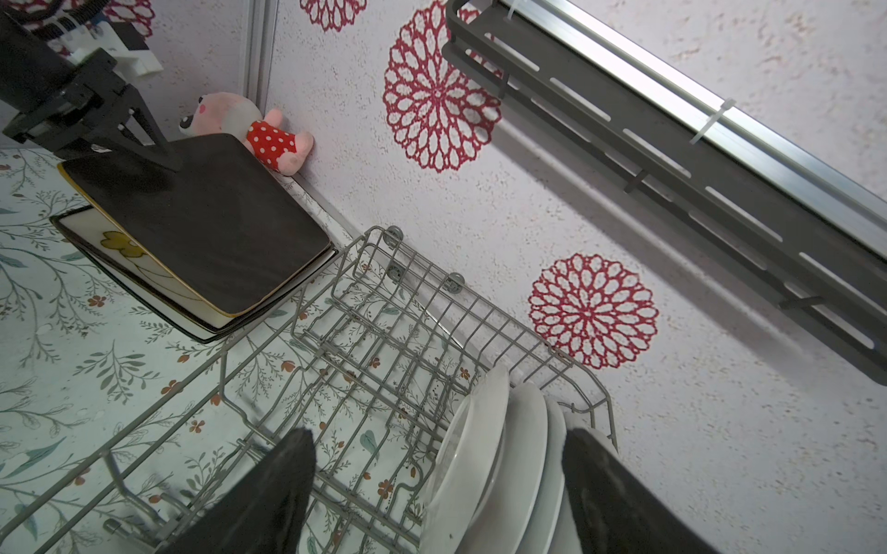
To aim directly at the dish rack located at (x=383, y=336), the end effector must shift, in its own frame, down.
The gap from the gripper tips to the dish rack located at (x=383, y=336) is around 0.379 m.
